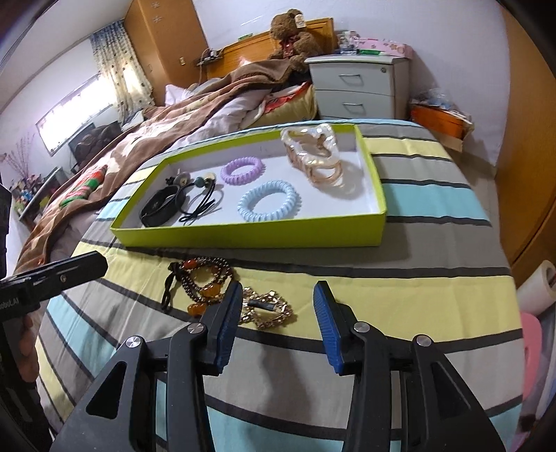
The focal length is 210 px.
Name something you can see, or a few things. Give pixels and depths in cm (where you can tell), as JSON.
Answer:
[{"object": "blue coil hair tie", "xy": [269, 201]}, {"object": "lime-green tray", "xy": [250, 236], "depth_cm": 15.4}, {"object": "purple coil hair tie", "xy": [243, 170]}, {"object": "striped tabletop", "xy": [434, 208], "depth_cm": 14.9}, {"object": "brown-and-amber bead necklace", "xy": [205, 282]}]

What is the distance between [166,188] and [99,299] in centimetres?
16.4

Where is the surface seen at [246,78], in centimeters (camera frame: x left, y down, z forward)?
(15.7, -80.9, 89.2)

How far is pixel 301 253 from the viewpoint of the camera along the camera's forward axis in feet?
0.51

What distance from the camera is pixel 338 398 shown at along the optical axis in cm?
8.6

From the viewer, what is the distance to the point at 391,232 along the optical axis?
0.15 meters

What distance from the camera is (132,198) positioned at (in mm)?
231

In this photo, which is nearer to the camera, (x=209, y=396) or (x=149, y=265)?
(x=209, y=396)

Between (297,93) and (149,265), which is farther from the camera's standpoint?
(297,93)

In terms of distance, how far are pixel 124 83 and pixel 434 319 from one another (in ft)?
10.01

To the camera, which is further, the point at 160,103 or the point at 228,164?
the point at 160,103

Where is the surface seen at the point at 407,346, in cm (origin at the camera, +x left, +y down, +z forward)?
(-5.2, 4.5, 6.5)

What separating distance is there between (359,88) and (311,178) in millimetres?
812

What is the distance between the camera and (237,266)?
0.528 ft

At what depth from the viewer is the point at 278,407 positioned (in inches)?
3.52

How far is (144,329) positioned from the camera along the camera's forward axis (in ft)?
0.46

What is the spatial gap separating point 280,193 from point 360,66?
0.82 meters

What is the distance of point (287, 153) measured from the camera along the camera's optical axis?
22.7 centimetres
